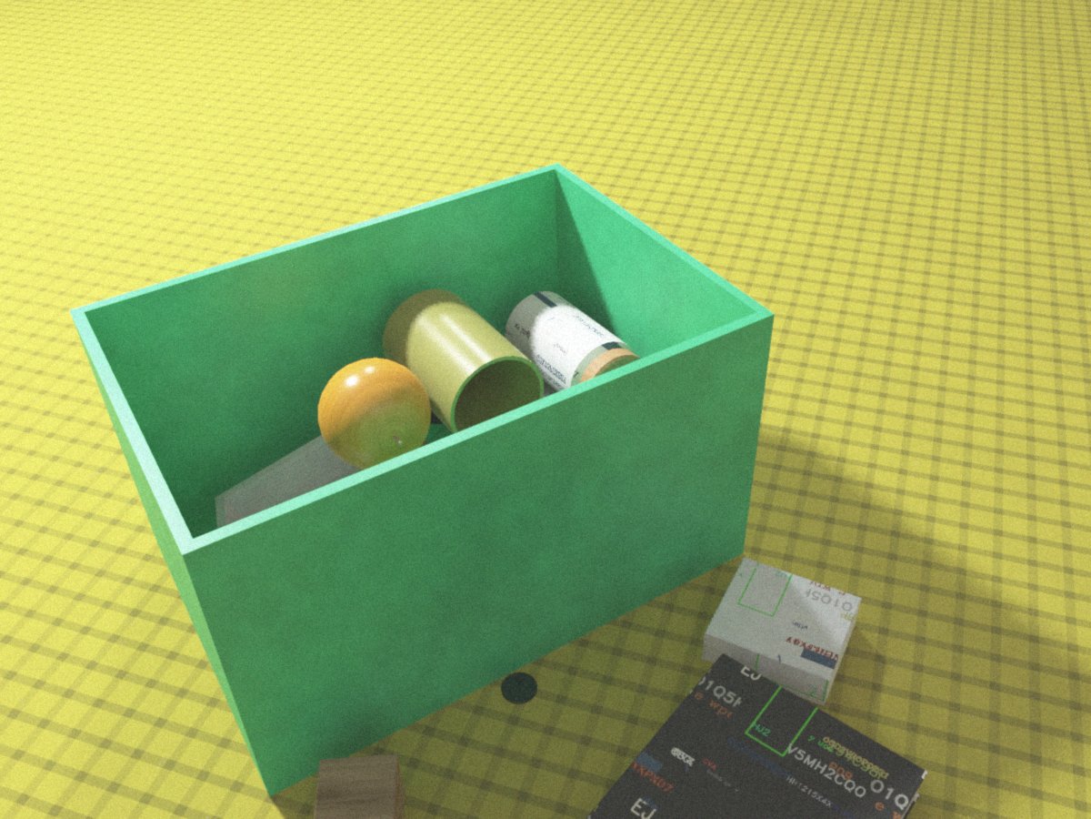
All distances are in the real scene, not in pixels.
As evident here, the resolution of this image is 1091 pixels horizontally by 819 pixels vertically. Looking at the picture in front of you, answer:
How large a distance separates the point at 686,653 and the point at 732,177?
2.386ft

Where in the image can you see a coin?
(519,688)

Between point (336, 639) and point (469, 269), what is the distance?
34.2 cm

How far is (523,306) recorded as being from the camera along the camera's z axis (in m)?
0.830

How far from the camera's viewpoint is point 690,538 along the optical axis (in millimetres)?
751

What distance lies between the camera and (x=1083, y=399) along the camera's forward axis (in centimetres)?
93.2

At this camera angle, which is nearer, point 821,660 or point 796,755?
point 796,755

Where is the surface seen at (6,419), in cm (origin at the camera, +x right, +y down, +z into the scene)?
(-49.2, 0.9, 95.6)

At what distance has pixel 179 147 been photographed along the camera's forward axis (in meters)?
1.395

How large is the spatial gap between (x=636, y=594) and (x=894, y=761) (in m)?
0.205

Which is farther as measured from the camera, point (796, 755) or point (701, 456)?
point (701, 456)

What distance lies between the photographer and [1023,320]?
1.029 m

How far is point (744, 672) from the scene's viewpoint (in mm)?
685

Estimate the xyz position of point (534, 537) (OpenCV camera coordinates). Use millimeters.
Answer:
(-7, 80, 655)

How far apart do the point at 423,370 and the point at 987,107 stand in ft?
3.391

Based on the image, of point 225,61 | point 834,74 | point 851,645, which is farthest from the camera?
point 225,61

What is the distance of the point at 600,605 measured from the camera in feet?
2.414

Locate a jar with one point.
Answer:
(564, 341)

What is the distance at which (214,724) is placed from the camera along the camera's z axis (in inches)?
27.40
